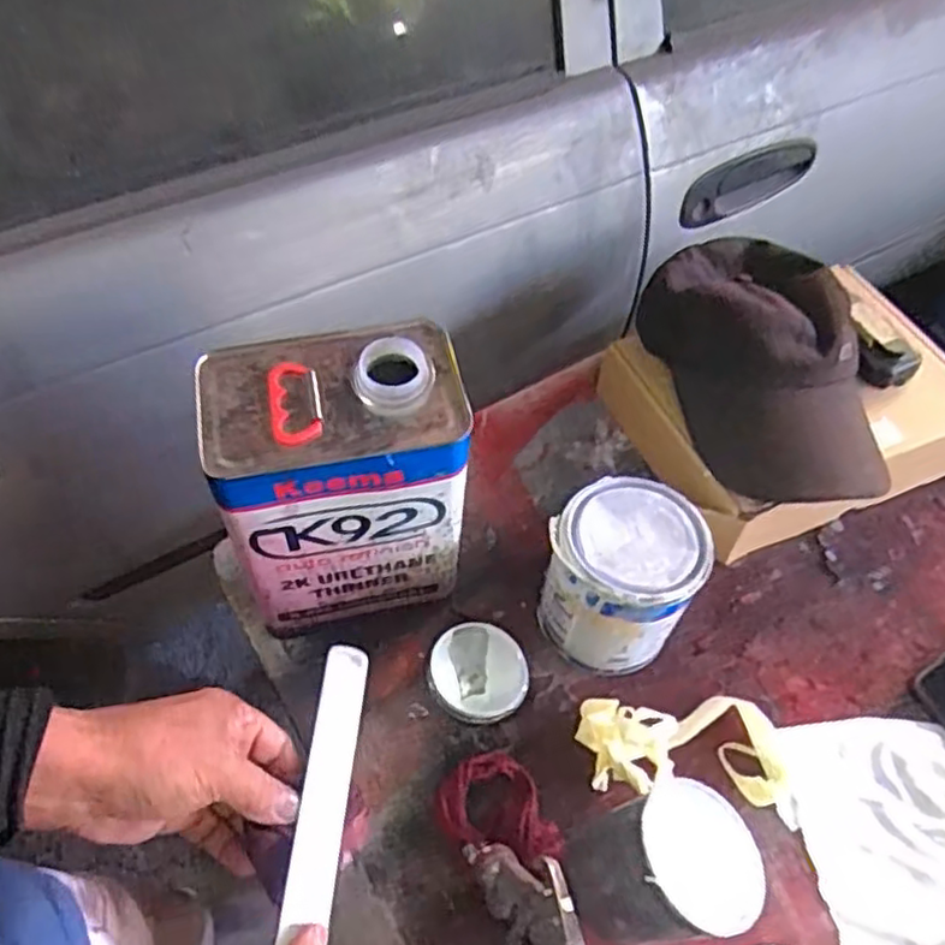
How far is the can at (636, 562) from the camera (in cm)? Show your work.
Opposite edges: (625, 475), (625, 674)
True span ≈ 15.3 cm
Span in pixels = 674 − 475 = 199 px
Focal length ≈ 790 px
Distance from the camera = focal length × true span ÷ span in pixels = 790 × 15.3 ÷ 199 = 60.7 cm
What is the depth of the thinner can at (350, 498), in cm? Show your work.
Opposite edges: (328, 333), (328, 622)
True span ≈ 21.6 cm
Span in pixels = 622 − 333 = 289 px
Distance from the camera = focal length × true span ÷ span in pixels = 790 × 21.6 ÷ 289 = 59.0 cm
